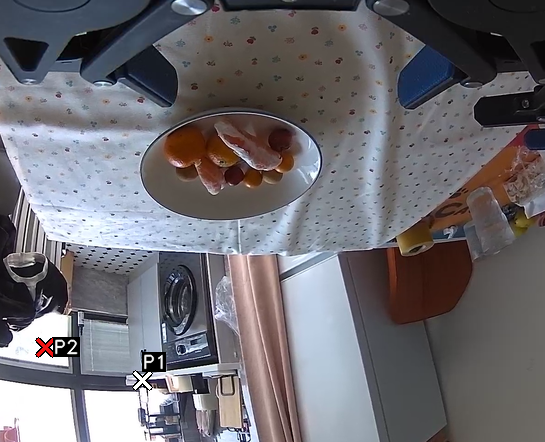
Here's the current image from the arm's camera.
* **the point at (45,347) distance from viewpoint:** 7.2 ft
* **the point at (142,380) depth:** 8.1 ft
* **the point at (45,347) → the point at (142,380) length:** 2.8 ft
